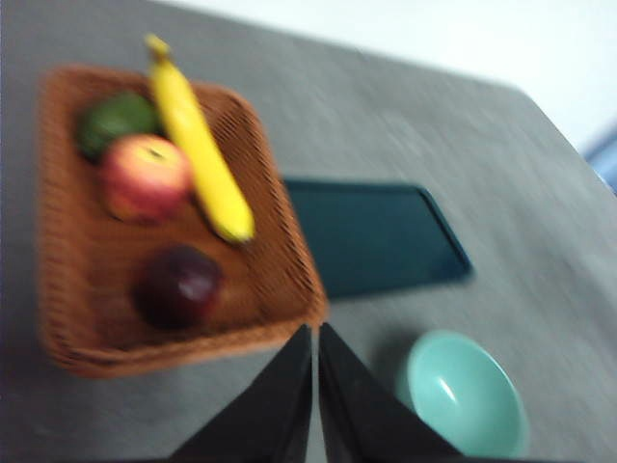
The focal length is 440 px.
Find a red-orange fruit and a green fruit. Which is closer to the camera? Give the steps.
Red-orange fruit: at (144, 177), depth ≈ 34.1 cm
Green fruit: at (117, 117), depth ≈ 37.9 cm
Comparison: 34.1 < 37.9
Closer: red-orange fruit
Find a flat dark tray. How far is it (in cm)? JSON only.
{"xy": [370, 237], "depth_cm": 52.2}
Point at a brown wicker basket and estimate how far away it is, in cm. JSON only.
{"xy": [289, 289], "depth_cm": 37.3}
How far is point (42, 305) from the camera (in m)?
0.27
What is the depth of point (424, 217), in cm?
59.6
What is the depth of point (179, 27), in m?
0.61
